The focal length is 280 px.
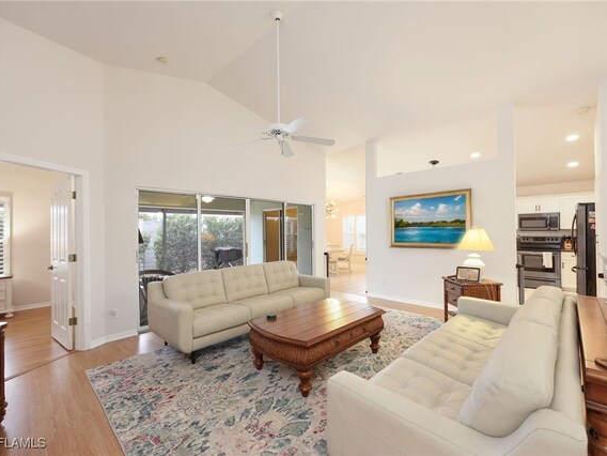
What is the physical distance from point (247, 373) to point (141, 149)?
326 cm

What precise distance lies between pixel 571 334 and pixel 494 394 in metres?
0.88

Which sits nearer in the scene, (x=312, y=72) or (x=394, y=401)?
(x=394, y=401)

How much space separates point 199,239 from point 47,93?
2.43 metres

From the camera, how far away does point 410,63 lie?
11.4 ft

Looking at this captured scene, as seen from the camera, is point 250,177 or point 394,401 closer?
point 394,401

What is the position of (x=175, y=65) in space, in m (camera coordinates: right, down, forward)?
(-1.77, -2.26, 4.02)

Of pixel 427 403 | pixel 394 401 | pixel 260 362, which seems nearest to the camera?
pixel 394 401

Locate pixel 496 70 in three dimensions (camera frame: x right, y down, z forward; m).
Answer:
(2.32, -1.89, 3.31)

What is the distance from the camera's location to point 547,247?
5298mm

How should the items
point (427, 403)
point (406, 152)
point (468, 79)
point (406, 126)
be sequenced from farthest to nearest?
point (406, 152) → point (406, 126) → point (468, 79) → point (427, 403)

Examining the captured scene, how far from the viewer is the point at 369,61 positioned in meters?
3.59

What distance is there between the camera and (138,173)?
397cm

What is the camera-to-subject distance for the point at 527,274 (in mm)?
5545

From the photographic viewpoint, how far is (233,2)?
2.97 metres

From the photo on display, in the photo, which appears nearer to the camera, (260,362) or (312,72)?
(260,362)

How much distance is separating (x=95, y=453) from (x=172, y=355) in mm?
1337

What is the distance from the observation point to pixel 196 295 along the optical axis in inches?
137

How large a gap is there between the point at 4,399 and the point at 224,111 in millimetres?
4374

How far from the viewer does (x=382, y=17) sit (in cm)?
297

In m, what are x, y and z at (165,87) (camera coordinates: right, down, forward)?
(-2.03, -2.07, 4.25)

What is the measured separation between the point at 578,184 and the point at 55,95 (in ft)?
28.8

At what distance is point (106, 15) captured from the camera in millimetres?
2968
